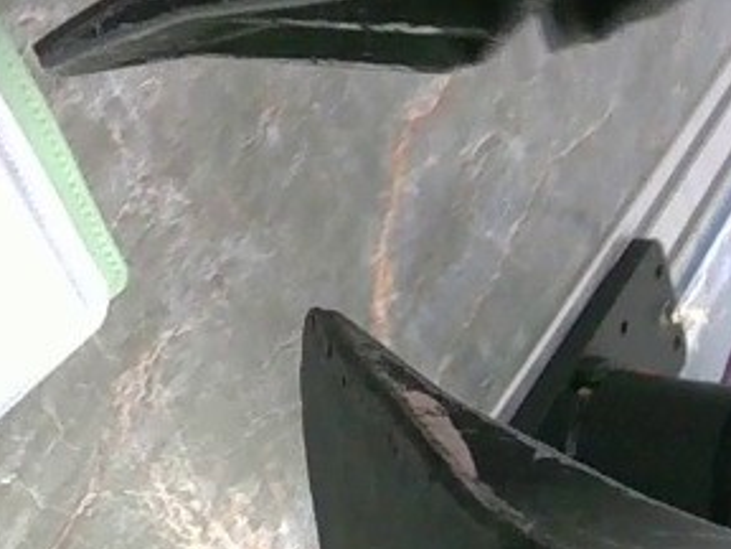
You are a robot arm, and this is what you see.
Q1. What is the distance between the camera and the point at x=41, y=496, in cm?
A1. approx. 26.0 centimetres

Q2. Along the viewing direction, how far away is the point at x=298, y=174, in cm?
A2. approx. 33.2 centimetres

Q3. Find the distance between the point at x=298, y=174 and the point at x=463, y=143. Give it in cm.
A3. approx. 9.3 centimetres

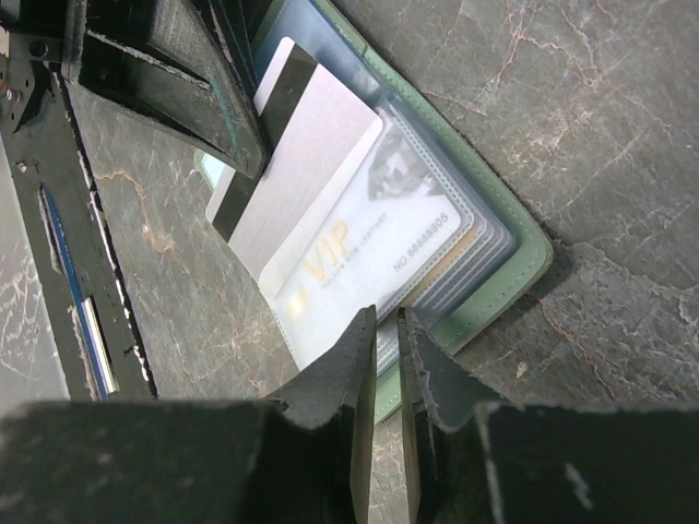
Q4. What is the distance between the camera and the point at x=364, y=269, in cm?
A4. approx. 15.7 centimetres

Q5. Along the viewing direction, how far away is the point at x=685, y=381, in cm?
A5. approx. 11.4 centimetres

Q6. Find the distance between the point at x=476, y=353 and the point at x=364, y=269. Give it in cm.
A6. approx. 4.7 centimetres

